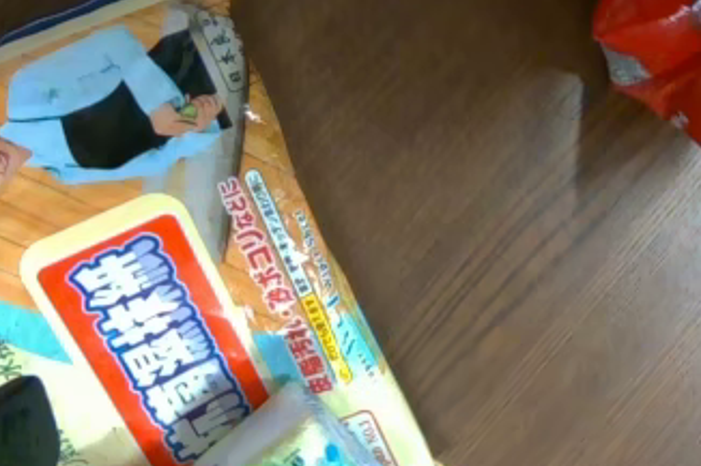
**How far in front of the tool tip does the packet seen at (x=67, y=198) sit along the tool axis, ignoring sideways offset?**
Around 10.2 centimeters

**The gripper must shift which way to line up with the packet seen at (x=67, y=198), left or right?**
Left

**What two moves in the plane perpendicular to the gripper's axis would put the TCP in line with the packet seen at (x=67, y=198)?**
Left: 9.4 centimeters and down: 2.4 centimeters

